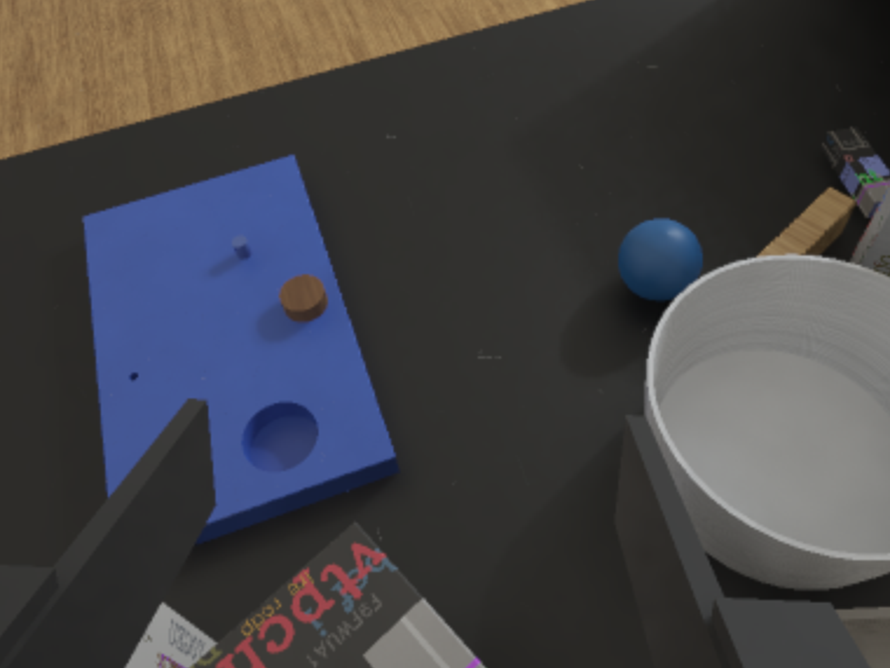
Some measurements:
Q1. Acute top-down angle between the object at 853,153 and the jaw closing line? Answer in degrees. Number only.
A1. 78

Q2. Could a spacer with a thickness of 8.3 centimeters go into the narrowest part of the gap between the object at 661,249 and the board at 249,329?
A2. yep

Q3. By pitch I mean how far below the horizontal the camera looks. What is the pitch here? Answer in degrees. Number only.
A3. 56

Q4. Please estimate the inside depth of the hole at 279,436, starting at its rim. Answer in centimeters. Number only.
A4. 1.4

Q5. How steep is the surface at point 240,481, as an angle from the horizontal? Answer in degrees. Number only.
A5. 0

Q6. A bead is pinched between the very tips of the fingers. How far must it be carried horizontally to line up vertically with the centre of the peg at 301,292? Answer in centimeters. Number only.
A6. 19.8

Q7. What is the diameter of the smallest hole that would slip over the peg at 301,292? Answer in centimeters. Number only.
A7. 2.4

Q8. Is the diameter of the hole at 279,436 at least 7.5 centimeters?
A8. nope

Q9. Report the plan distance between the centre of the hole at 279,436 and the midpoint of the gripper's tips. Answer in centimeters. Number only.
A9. 13.5

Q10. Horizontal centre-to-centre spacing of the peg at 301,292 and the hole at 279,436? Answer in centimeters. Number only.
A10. 7.7

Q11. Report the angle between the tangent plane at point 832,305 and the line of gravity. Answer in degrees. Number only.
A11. 7

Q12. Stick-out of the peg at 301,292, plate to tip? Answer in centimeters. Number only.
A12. 1.0

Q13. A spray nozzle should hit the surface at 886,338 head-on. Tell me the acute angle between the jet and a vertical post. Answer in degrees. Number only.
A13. 82

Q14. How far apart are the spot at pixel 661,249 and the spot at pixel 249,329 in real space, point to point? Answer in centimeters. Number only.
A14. 21.5

